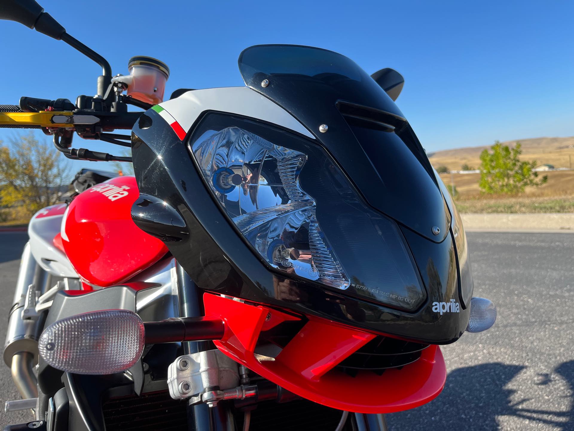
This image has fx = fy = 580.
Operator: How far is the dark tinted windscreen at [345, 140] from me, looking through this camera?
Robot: About 0.585 meters.
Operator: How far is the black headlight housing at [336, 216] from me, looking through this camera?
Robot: About 0.554 meters.
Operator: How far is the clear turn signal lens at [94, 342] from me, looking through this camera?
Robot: About 0.541 meters.
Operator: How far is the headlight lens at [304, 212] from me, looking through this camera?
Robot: About 0.561 meters.
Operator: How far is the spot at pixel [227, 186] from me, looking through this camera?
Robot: About 0.577 meters.
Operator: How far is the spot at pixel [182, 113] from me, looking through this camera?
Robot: About 0.613 meters.
